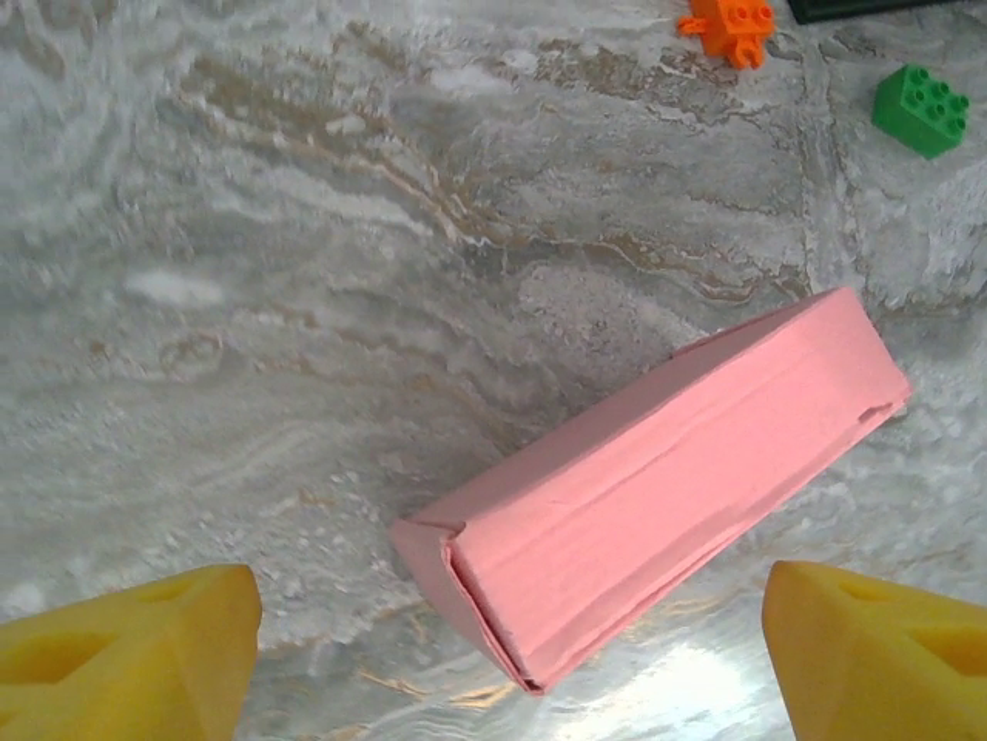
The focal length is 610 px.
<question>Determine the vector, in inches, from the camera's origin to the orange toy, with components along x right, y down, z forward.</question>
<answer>(4.7, -7.1, 12.2)</answer>
